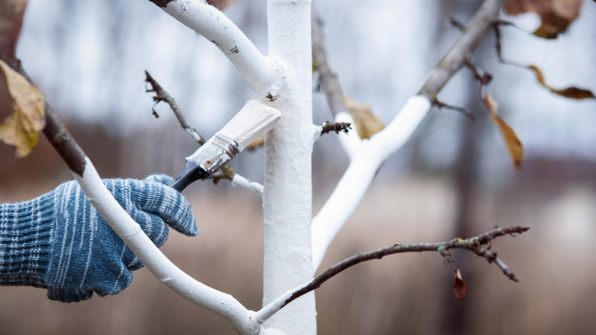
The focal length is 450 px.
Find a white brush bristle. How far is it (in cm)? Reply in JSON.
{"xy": [251, 123], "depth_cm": 44.6}
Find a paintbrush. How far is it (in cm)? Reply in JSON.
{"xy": [227, 142], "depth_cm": 43.3}
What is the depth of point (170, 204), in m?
0.439
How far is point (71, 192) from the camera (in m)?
0.433
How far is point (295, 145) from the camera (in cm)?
48.6
